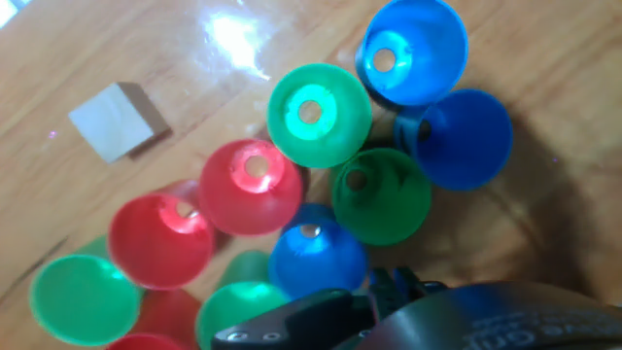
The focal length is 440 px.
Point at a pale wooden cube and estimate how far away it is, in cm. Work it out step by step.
Position in the image: (118, 120)
Endpoints: (88, 141), (150, 100)
Size in pixels = sqrt((150 - 88)^2 + (141 - 100)^2) = 74 px
Real size ≈ 6.3 cm
Distance from the camera = focal length * real size / size in pixels = 440 * 6.3 / 74 = 37.5 cm
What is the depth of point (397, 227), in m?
0.35
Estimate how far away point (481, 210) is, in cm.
44.6
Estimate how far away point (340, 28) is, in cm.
39.7
